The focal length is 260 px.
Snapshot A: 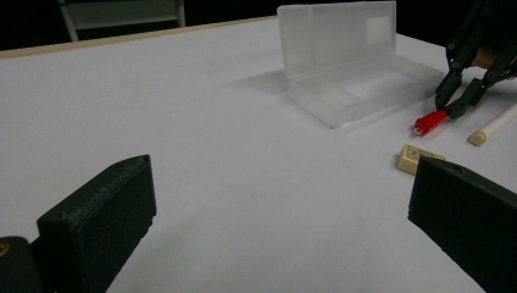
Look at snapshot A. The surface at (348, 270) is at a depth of 14 cm.
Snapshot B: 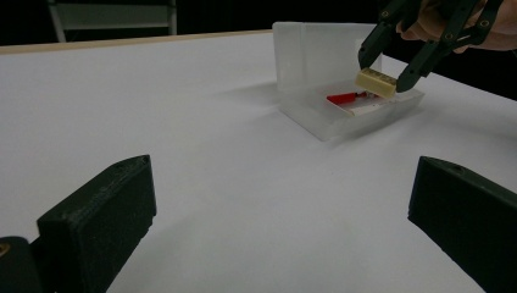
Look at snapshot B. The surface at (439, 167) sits 8 cm from the camera.
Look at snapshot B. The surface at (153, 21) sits 154 cm from the camera.
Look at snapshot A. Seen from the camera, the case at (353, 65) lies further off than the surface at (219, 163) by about 13 cm.
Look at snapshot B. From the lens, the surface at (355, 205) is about 20 cm away.
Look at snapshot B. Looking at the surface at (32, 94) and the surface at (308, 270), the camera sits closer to the surface at (308, 270).
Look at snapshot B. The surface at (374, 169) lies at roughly 24 cm from the camera.
